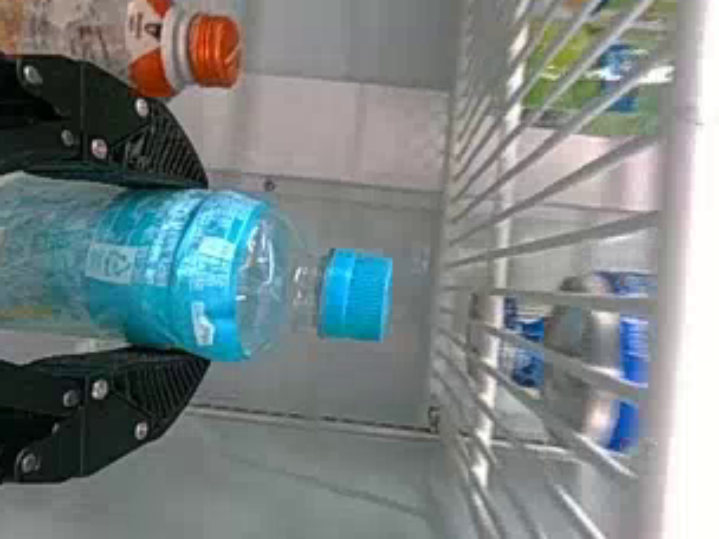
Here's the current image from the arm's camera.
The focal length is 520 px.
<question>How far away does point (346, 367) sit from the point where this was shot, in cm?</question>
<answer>About 41.8 centimeters</answer>
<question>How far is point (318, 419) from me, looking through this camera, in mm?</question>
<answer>About 398 millimeters</answer>
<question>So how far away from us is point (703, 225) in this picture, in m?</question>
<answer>About 0.077 meters</answer>
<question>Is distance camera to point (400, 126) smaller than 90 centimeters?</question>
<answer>Yes</answer>
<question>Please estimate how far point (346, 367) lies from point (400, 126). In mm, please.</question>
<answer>About 202 millimeters</answer>
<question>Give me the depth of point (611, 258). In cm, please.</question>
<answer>About 42.4 centimeters</answer>
